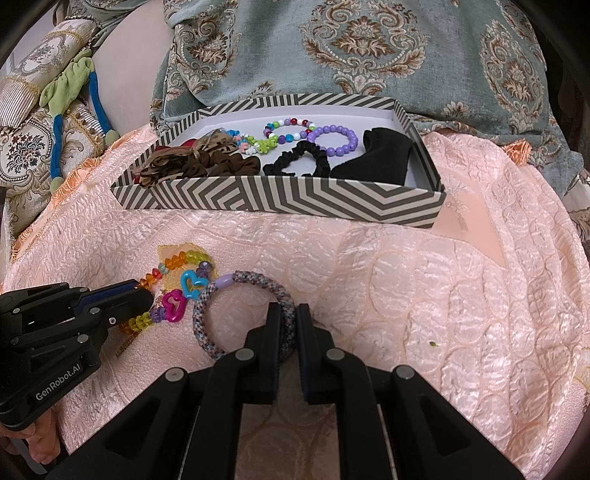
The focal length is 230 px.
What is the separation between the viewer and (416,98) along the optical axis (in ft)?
0.807

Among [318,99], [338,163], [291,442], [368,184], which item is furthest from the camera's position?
[318,99]

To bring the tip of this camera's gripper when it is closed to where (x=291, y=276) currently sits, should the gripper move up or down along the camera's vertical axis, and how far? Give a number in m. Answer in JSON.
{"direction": "up", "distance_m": 0.022}

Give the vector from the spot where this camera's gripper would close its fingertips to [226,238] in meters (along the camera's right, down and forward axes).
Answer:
(-0.046, -0.047, 0.039)

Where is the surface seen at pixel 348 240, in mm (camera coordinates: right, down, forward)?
(43, -8, 148)

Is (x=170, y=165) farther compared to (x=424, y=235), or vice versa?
(x=170, y=165)

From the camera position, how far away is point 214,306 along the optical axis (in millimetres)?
129

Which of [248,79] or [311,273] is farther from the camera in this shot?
[248,79]

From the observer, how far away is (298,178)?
14.2 cm

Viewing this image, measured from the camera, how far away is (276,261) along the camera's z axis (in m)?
0.146

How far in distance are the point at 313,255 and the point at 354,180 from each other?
6.1 centimetres

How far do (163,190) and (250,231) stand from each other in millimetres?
97

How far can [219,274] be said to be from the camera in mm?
145

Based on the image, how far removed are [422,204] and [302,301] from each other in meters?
0.103

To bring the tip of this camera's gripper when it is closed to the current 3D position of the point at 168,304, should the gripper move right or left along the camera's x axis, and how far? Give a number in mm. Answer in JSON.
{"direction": "left", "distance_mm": 75}

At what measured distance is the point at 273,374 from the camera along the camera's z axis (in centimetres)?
7.0

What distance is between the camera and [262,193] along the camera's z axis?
16.1 centimetres

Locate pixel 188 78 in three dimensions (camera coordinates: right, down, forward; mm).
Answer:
(-197, -355, 328)

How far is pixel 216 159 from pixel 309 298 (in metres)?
0.174

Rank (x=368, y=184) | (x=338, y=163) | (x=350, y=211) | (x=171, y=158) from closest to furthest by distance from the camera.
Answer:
(x=368, y=184), (x=350, y=211), (x=171, y=158), (x=338, y=163)

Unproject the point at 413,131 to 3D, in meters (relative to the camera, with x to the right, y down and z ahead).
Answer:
(0.132, -0.123, 0.180)

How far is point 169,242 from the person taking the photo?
17.4 cm

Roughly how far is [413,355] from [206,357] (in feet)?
0.357

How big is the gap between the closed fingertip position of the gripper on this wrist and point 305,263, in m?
0.034

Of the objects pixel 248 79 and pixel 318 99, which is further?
pixel 248 79

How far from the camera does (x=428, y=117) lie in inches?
10.02

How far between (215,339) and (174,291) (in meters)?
0.045
